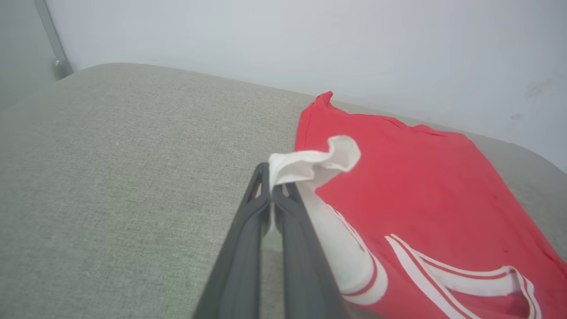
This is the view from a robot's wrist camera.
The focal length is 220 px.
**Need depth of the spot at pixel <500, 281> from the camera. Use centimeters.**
20.3 centimeters

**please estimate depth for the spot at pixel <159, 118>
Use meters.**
0.293 meters

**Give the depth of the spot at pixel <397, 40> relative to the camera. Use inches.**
21.4 inches

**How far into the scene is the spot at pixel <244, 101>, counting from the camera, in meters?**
0.372 meters

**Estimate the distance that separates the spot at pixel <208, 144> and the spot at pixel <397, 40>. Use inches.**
21.5 inches

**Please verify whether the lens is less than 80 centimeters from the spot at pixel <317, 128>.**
Yep

